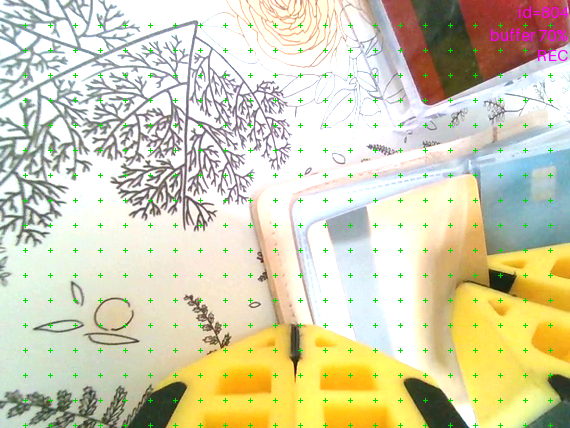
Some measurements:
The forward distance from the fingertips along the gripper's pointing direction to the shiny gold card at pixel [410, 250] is 0.8 inches.
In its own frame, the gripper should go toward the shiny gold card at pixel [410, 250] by 1.4 inches to the right and 0.7 inches up.
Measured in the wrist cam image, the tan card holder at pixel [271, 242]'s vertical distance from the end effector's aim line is 1.0 inches up.
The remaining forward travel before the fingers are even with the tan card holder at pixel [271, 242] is 0.4 inches.
